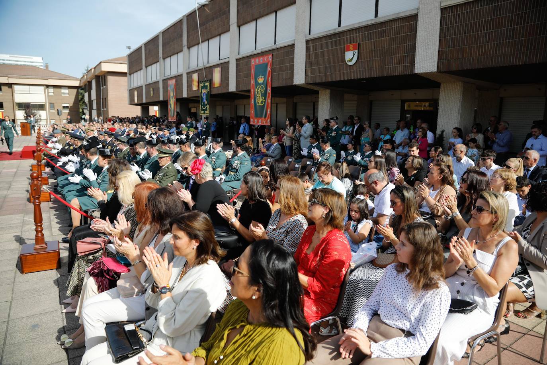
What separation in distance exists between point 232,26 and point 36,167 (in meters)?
11.9

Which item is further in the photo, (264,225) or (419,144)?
(419,144)

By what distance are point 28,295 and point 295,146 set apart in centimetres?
1080

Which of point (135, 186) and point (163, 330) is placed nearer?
point (163, 330)

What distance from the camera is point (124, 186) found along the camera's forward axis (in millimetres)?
4777

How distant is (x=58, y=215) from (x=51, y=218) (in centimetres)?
21

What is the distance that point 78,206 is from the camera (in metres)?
6.74

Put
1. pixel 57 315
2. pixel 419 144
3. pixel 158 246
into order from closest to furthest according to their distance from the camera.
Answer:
pixel 158 246, pixel 57 315, pixel 419 144

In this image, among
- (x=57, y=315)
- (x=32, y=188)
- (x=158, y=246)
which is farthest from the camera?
(x=32, y=188)

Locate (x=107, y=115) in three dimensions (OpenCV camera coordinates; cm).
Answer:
(-2279, -920, 4909)

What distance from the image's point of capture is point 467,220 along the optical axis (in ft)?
14.7

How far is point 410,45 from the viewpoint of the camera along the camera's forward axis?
985 cm

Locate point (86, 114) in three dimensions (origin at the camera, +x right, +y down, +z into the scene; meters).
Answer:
(-31.04, -11.18, 59.34)

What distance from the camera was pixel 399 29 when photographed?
1009 centimetres

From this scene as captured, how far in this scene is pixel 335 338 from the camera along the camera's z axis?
2.52 metres

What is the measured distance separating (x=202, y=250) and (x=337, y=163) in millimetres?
6032

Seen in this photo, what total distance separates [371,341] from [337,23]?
38.6ft

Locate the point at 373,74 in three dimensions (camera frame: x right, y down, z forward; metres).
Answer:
(3.06, -3.29, 10.95)

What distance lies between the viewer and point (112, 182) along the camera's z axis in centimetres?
595

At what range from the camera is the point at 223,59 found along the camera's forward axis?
20000mm

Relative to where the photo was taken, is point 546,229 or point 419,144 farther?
point 419,144

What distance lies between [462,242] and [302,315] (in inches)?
58.6

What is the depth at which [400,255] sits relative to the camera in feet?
8.25
